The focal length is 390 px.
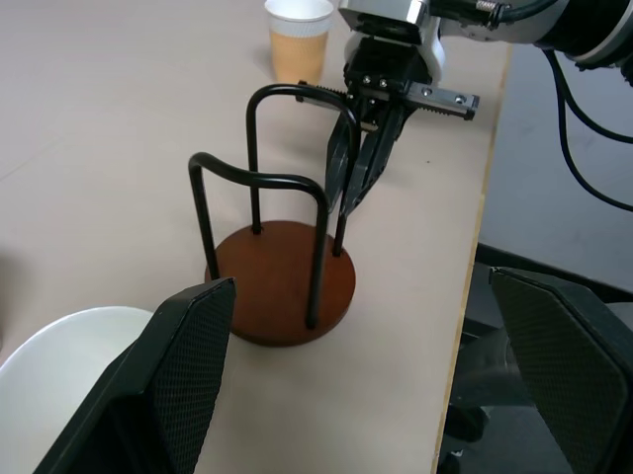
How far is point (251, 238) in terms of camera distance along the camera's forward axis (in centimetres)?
28.9

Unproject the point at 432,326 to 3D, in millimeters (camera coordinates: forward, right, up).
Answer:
(265, 79, -60)

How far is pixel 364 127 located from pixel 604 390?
0.21 metres

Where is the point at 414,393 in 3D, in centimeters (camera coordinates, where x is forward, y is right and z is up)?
(23.6, 6.0, -9.5)

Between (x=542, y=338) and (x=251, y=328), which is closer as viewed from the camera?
(x=542, y=338)

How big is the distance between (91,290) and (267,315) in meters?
0.12

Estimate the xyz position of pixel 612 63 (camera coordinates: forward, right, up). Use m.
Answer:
(0.287, 0.221, 0.131)

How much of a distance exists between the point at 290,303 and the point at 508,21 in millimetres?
225

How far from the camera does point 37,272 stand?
27.0cm

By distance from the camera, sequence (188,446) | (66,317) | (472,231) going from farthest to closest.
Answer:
(472,231), (66,317), (188,446)

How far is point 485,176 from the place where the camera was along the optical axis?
1.201 feet

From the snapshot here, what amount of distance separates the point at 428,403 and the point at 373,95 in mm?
189

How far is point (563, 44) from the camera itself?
0.930 ft

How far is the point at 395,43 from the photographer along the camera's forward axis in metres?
0.23

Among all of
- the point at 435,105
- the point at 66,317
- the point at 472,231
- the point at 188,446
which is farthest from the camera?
the point at 472,231

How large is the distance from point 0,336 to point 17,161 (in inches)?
6.99

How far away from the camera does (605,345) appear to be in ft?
0.21

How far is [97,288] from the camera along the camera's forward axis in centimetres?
26.5

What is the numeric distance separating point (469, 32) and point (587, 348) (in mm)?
256

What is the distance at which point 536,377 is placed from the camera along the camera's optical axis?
0.08 m

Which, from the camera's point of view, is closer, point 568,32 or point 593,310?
point 593,310

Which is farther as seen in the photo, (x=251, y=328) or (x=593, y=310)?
(x=251, y=328)

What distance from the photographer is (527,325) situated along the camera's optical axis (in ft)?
0.29
